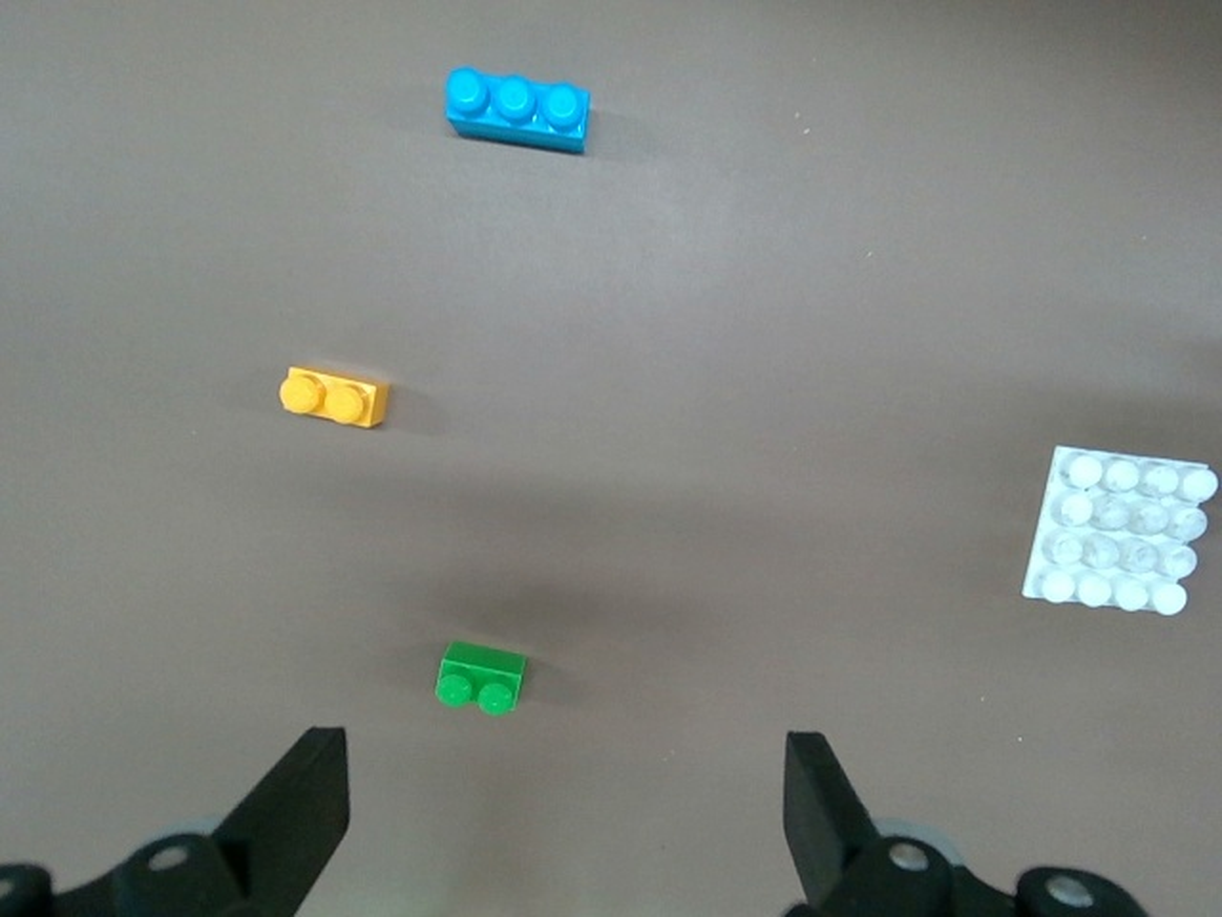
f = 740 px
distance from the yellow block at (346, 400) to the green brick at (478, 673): 22.8 centimeters.
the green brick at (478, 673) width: 6.3 centimeters.
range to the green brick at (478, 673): 57.1 centimeters.
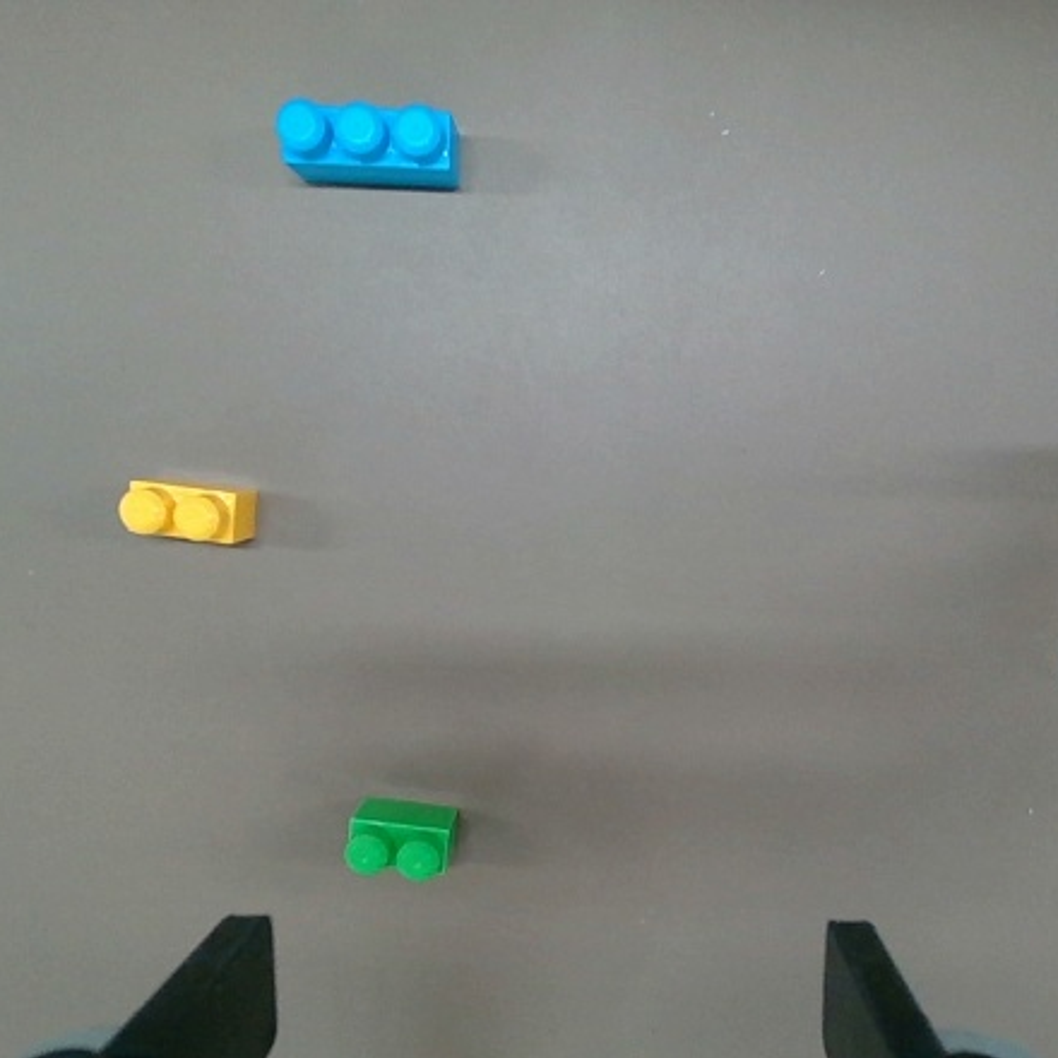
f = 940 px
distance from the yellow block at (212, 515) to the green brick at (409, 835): 22.9 centimeters.
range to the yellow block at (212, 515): 54.3 centimeters.
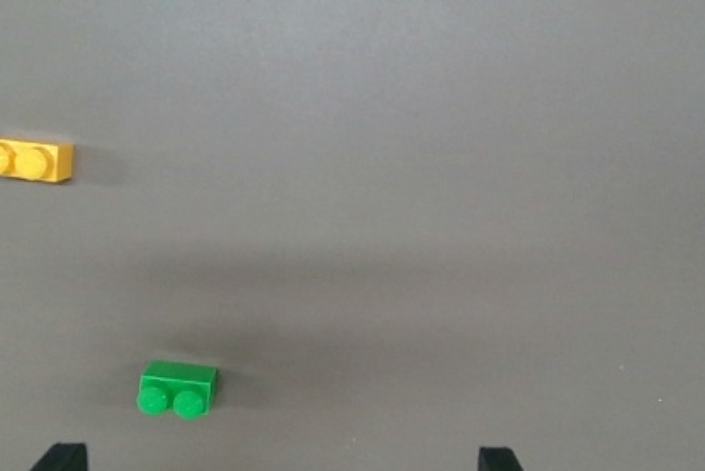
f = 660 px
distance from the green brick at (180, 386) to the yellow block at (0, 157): 24.9 centimeters.
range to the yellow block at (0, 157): 54.0 centimeters.
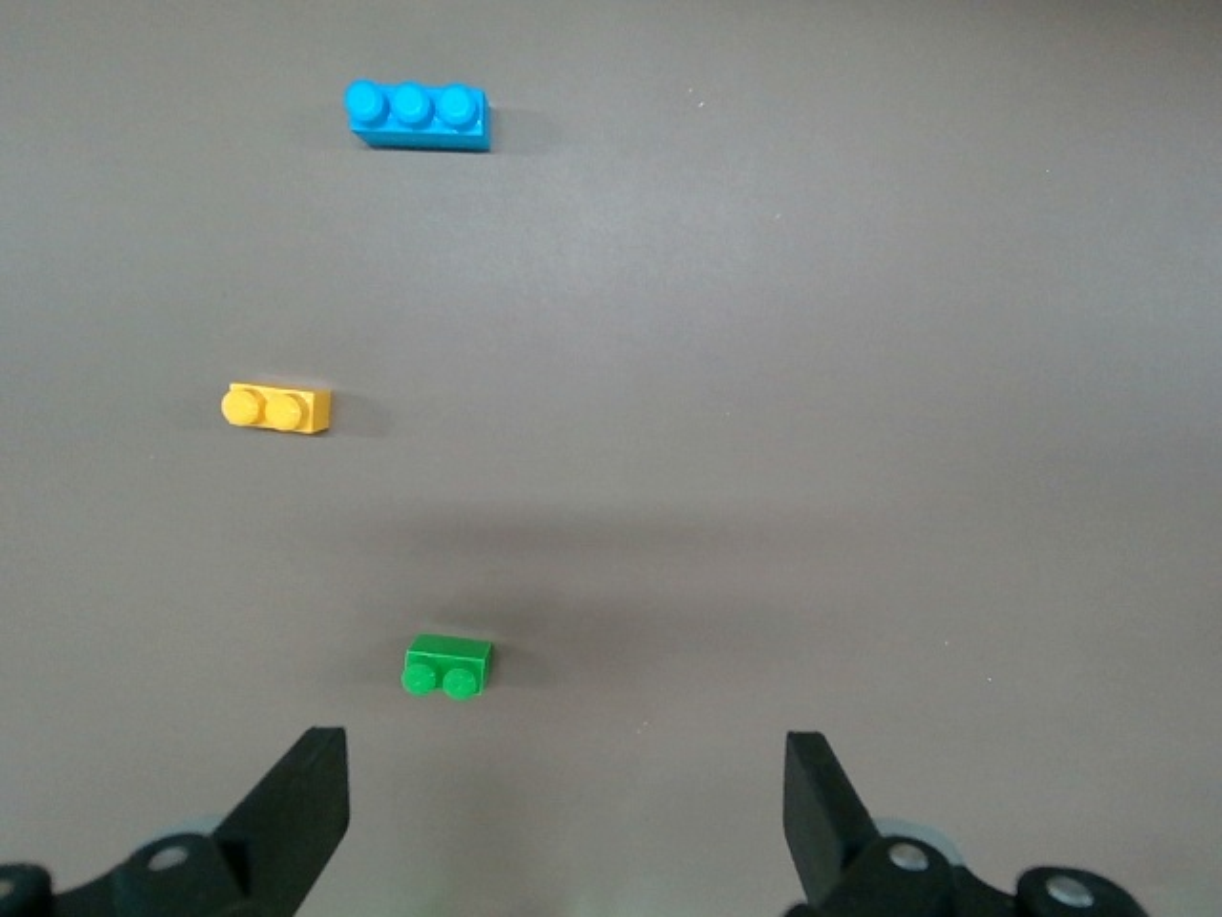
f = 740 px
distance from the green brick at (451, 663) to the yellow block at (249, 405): 24.9 centimeters.
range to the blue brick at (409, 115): 51.2 centimeters.
